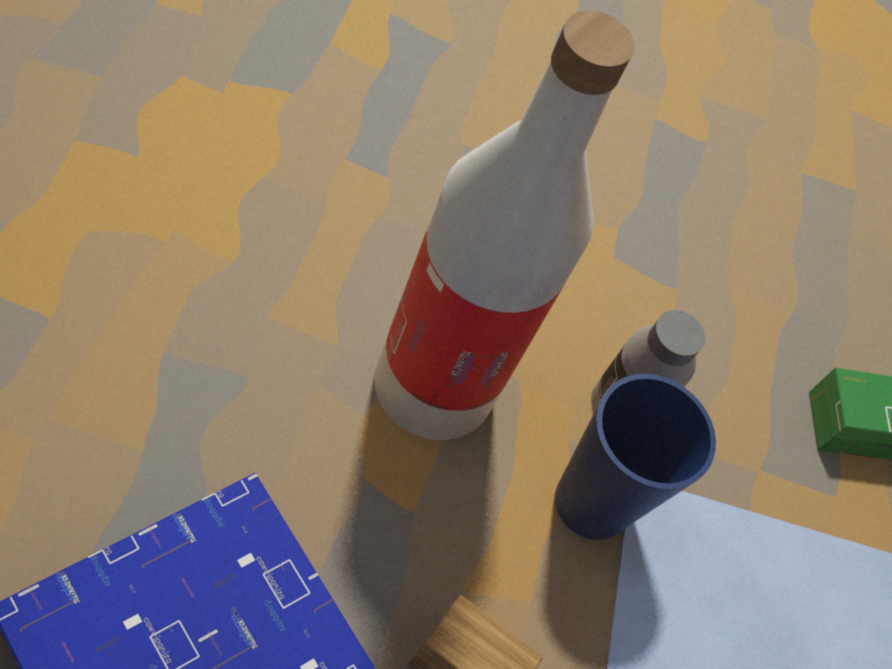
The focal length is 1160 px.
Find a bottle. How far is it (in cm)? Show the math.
Pixel: (501, 244)
Endpoints: (443, 185), (577, 262)
Size in pixels = √((577 − 443)² + (262 − 185)²) = 155 px
Physical size ≈ 7.4 cm
Depth = focal length × physical size / size in pixels = 1160 × 7.4 / 155 = 55.4 cm
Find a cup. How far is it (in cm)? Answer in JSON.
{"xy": [644, 443], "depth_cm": 66.8}
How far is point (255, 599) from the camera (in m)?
0.591
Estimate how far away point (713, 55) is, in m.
0.926
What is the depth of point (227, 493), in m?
0.616
